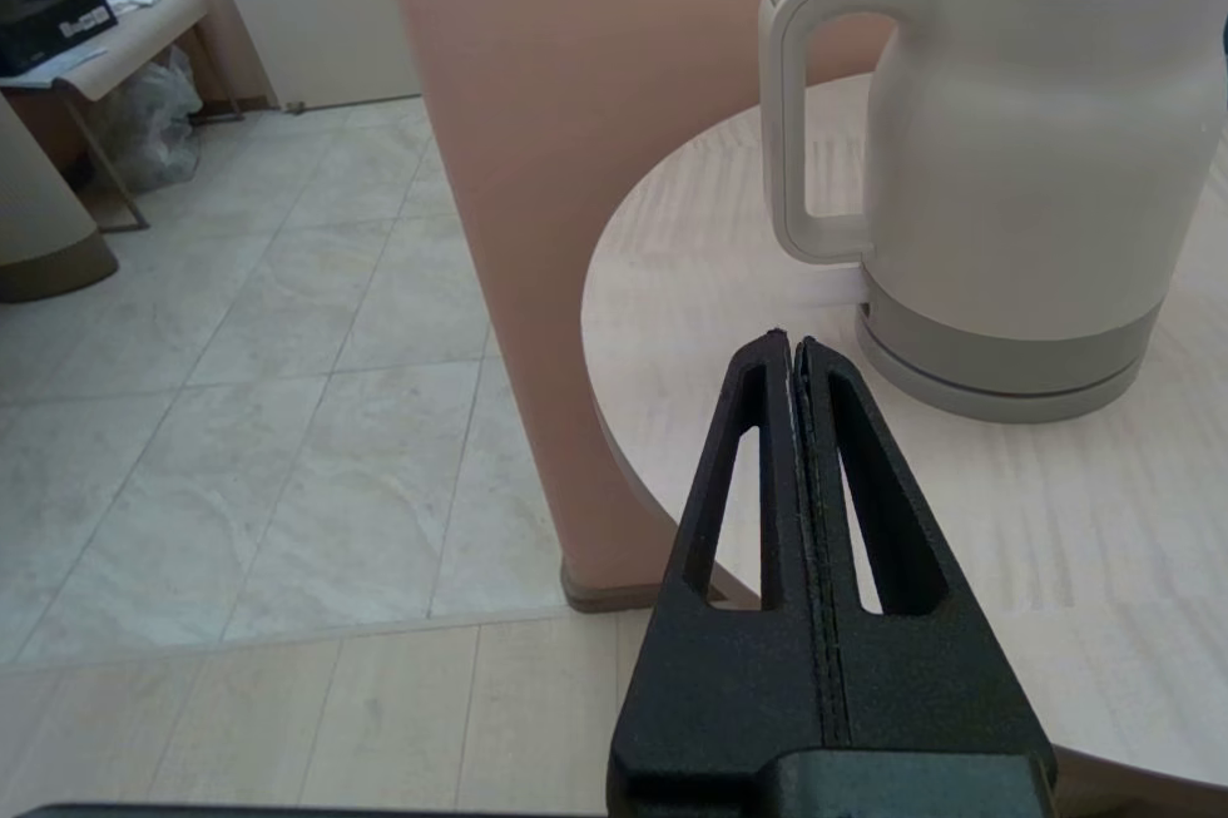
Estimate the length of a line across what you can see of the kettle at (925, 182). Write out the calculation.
Physical size: about 17.8 cm
Endpoints: (763, 182), (1204, 182)
Apparent size = 1204 - 763 = 441 px
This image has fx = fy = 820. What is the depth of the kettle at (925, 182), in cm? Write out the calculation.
Distance = focal length * physical size / apparent size = 820 * 17.8 / 441 = 33.1 cm
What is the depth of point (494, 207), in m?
0.78
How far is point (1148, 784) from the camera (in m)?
0.27
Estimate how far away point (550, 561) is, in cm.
127.6
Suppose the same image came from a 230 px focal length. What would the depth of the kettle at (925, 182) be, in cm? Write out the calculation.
Distance = focal length * physical size / apparent size = 230 * 17.8 / 441 = 9.3 cm
